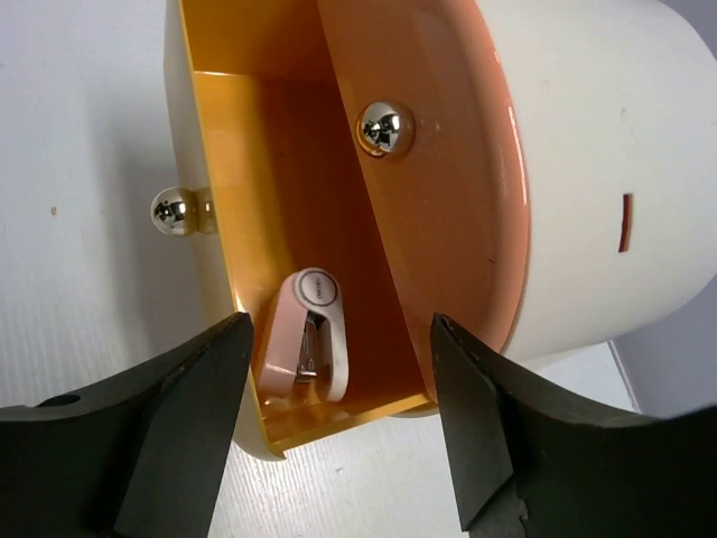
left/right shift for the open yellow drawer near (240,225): 0.062 meters left
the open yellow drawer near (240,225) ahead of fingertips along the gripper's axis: 0.097 meters
